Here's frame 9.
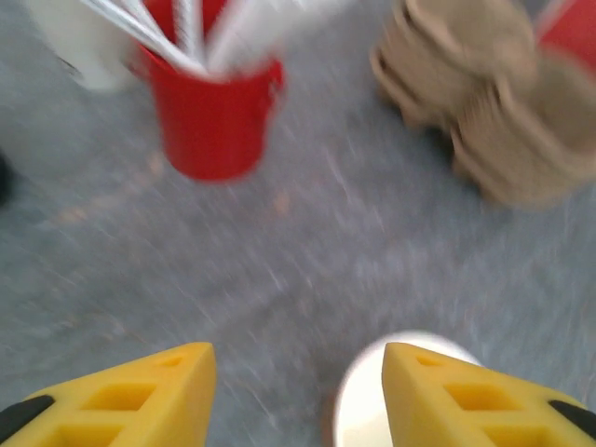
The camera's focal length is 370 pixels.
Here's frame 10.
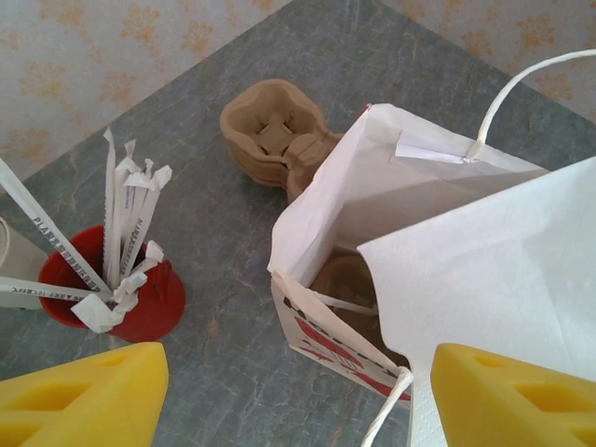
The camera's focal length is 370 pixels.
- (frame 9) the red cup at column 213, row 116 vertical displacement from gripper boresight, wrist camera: 3.0 centimetres up.
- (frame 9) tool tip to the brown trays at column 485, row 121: 27.0 centimetres.
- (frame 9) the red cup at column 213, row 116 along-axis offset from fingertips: 18.1 centimetres.
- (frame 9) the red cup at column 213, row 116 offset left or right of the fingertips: 5.7 centimetres left.
